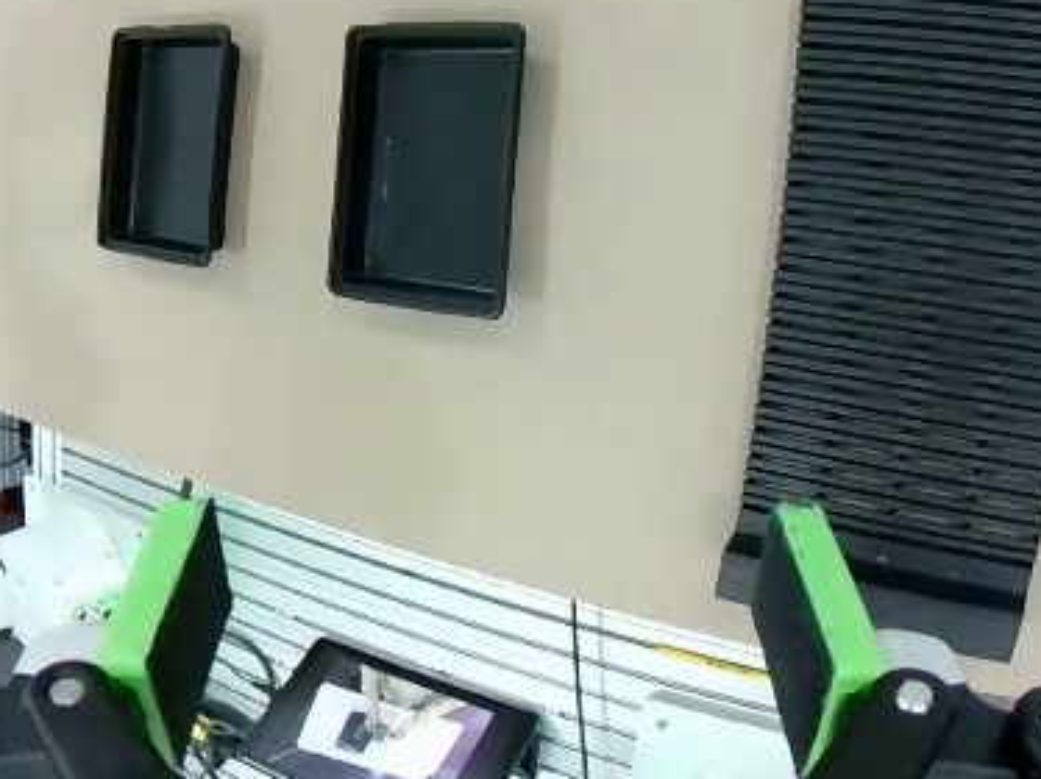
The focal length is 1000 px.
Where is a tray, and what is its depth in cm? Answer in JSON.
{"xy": [430, 93], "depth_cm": 68.4}
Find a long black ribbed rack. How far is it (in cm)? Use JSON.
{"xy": [956, 23], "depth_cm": 48.9}
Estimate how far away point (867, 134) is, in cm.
51.9
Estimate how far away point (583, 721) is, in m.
0.790
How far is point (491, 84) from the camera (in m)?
0.659
